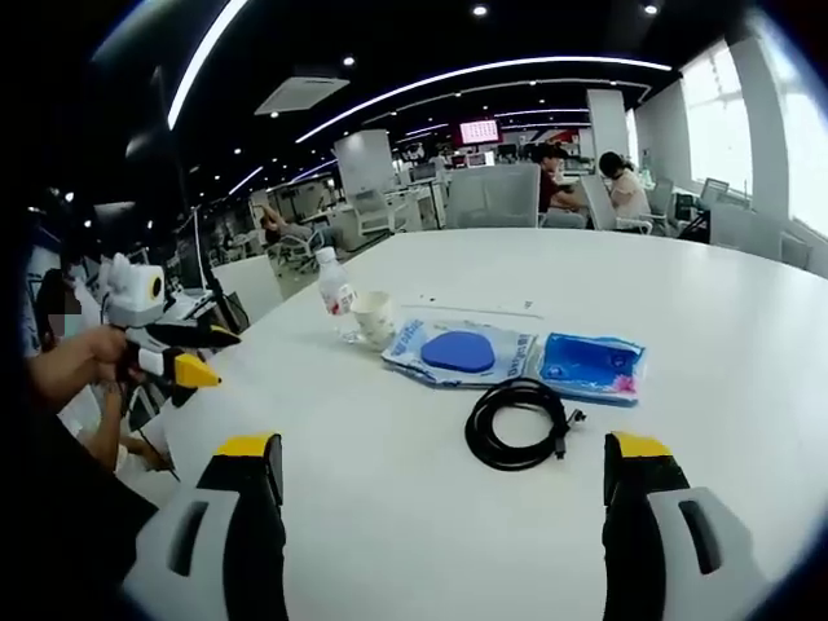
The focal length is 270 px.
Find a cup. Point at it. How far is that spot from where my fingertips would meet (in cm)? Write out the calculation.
Where the fingertips would meet: pixel (461, 426), depth ≈ 12.8 cm
Cup: pixel (371, 307), depth ≈ 45.8 cm
Ahead = object depth − fingertip depth = 45.8 − 12.8 = 33.0 cm
Right of the fingertips ≈ -12.4 cm
Down from the fingertips ≈ -6.8 cm
Straight-line distance = √(ahead² + right² + down²) = √(33.0² + (-12.4)² + (-6.8)²) = 35.9 cm
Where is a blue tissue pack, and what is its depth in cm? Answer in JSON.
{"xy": [593, 369], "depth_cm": 30.9}
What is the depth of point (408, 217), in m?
3.47
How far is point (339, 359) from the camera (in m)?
0.47
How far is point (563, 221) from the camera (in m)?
2.08
